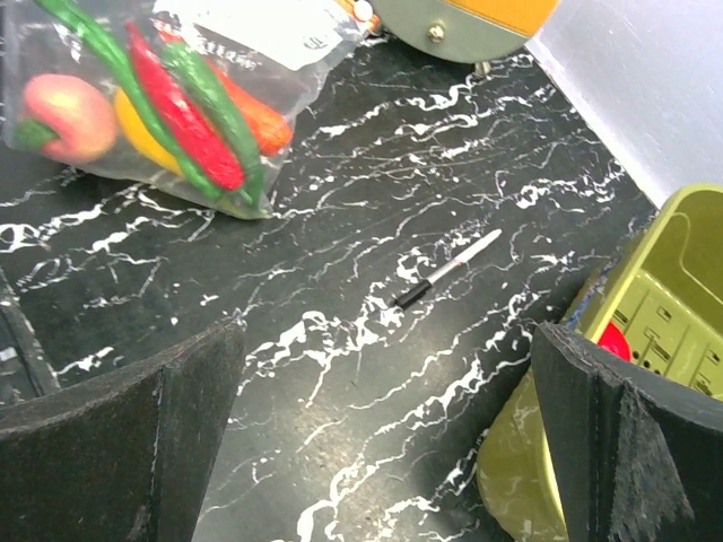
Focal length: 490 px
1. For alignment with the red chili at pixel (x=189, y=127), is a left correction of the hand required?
Yes
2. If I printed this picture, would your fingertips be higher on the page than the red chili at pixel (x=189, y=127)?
No.
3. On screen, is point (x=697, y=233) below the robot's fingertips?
No.
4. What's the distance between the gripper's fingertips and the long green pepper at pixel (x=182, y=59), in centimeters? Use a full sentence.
The long green pepper at pixel (x=182, y=59) sits 35.5 centimeters from the gripper's fingertips.
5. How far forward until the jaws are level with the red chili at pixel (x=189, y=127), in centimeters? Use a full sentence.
Only counting the approach direction, the red chili at pixel (x=189, y=127) is forward of the fingertip plane by 27.9 centimeters.
